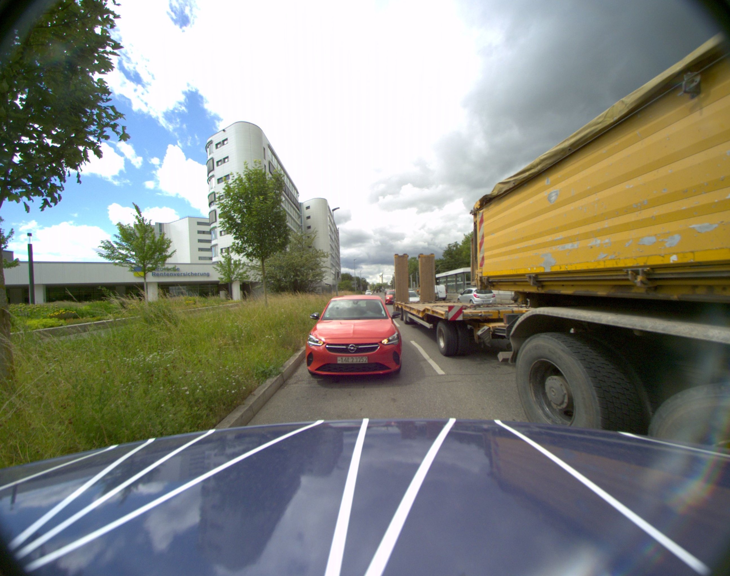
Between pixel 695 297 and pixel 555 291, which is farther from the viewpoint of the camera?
pixel 555 291

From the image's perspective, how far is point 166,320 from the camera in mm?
6359

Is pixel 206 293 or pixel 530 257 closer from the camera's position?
pixel 530 257

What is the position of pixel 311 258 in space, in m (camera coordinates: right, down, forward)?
(-4.53, -2.66, 21.31)

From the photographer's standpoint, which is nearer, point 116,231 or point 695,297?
point 695,297

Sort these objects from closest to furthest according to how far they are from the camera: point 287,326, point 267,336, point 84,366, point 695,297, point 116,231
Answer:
point 695,297
point 84,366
point 267,336
point 287,326
point 116,231

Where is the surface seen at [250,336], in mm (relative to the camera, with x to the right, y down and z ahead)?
(-2865, 1129, 6354)

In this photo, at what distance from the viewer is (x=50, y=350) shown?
5036 millimetres

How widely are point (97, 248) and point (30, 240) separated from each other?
31.6 feet

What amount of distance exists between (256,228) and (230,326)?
5158 millimetres

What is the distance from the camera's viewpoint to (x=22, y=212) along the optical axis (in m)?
3.33

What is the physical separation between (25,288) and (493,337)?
55.2m

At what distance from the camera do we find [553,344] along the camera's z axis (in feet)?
9.17

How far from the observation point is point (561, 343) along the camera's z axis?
2424 millimetres

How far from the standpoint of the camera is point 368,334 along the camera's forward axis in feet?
14.7

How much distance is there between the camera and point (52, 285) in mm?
31449

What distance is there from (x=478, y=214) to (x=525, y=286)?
124cm

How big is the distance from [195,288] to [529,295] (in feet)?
159

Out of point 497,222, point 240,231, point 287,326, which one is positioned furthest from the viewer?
point 240,231

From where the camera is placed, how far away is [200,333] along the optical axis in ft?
18.9

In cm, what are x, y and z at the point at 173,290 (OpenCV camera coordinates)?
(-2991, -12, 3982)

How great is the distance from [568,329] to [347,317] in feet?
15.4

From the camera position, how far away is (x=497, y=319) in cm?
520
